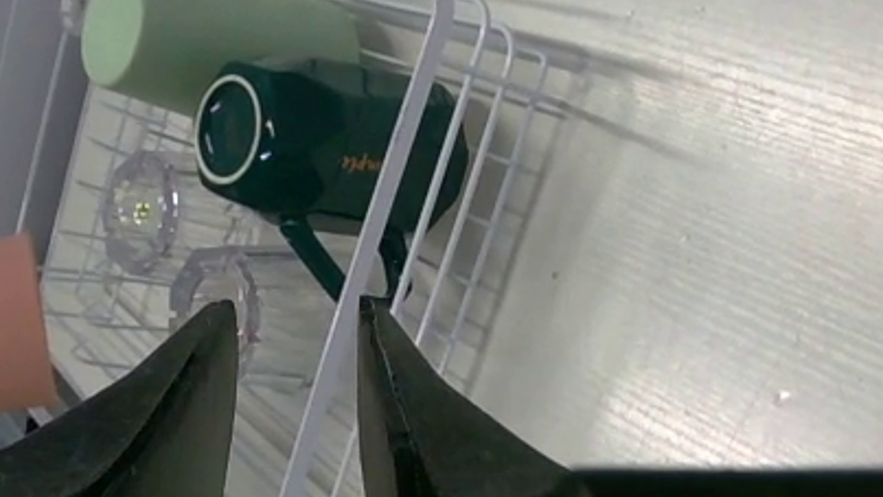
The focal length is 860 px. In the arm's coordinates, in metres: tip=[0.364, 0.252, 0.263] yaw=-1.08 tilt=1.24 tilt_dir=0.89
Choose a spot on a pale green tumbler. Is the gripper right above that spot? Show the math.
Pale green tumbler: pixel (163, 29)
Spot straight below the gripper: (820, 350)
Error right in the image ≈ -0.217 m
Error up in the image ≈ 0.149 m
Image right, in the arm's axes = (cos(yaw), sin(yaw)) = (cos(-1.08), sin(-1.08)) = (0.471, -0.882)
Image up, in the arm's axes = (-sin(yaw), cos(yaw)) = (0.882, 0.471)
Move = error right × image right + error up × image up = -0.217 × (0.471, -0.882) + 0.149 × (0.882, 0.471) = (0.029, 0.262) m
New position = tip + move = (0.364, 0.252) + (0.029, 0.262) = (0.393, 0.514) m
Length of the move = √(0.029² + 0.262²) = 0.264 m
Lined up (within 0.02 m)? 0.264 ≥ 0.02, so no
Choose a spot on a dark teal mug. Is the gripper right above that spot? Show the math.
Dark teal mug: pixel (290, 132)
Spot straight below the gripper: (820, 350)
Error right in the image ≈ -0.148 m
Error up in the image ≈ 0.088 m
Image right, in the arm's axes = (cos(yaw), sin(yaw)) = (cos(-1.08), sin(-1.08)) = (0.471, -0.882)
Image up, in the arm's axes = (-sin(yaw), cos(yaw)) = (0.882, 0.471)
Move = error right × image right + error up × image up = -0.148 × (0.471, -0.882) + 0.088 × (0.882, 0.471) = (0.008, 0.172) m
New position = tip + move = (0.364, 0.252) + (0.008, 0.172) = (0.372, 0.424) m
Length of the move = √(0.008² + 0.172²) = 0.172 m
Lined up (within 0.02 m)? 0.172 ≥ 0.02, so no
